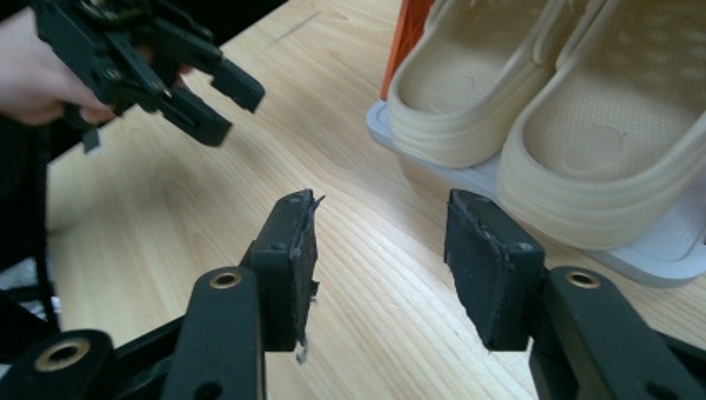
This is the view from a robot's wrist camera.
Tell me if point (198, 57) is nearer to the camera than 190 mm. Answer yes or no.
no
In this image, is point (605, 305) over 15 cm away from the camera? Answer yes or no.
no
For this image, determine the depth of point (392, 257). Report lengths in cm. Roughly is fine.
~24 cm
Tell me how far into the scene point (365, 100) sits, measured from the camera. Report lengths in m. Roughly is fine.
~0.34 m
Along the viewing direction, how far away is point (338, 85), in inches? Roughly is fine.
~14 in
